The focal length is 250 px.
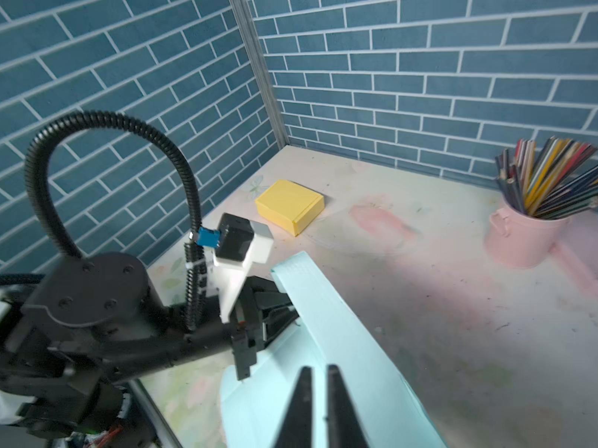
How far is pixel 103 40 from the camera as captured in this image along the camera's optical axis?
1.804 ft

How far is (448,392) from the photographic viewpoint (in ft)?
1.092

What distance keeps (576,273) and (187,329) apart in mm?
566

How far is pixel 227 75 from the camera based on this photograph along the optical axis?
0.760 meters

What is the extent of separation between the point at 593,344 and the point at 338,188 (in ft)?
1.762

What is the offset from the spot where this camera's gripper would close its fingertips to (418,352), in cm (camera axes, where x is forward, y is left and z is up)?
(28.5, -18.1, -13.5)

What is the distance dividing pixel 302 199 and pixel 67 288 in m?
0.486

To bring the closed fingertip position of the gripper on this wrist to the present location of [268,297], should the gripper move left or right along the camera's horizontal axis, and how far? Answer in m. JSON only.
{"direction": "left", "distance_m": 0.037}

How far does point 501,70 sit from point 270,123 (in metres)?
0.673

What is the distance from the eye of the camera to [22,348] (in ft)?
0.686

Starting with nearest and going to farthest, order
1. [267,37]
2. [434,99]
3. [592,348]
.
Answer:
1. [592,348]
2. [434,99]
3. [267,37]

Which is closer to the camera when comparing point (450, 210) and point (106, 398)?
point (106, 398)

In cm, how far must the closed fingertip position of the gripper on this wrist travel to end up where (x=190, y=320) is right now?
17.9

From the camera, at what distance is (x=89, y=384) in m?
0.232

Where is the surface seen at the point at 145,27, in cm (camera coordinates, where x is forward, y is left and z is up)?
(59.3, 33.0, 39.8)

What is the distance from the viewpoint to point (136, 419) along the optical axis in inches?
16.44

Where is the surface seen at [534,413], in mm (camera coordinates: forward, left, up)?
(293, -302, -227)

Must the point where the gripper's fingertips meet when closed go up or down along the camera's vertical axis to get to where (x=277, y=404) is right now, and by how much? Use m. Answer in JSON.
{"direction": "down", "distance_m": 0.136}

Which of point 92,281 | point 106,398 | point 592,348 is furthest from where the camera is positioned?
point 106,398

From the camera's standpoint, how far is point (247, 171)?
0.912 meters

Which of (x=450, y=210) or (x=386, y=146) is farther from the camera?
(x=386, y=146)

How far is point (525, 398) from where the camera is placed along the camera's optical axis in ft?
1.000

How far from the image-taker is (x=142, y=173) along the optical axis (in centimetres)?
66.7

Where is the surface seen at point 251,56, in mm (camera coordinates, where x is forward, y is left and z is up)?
(788, 139, 467)

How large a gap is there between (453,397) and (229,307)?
0.330m

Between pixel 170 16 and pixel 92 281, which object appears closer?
pixel 92 281

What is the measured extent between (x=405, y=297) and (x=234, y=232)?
0.351 m
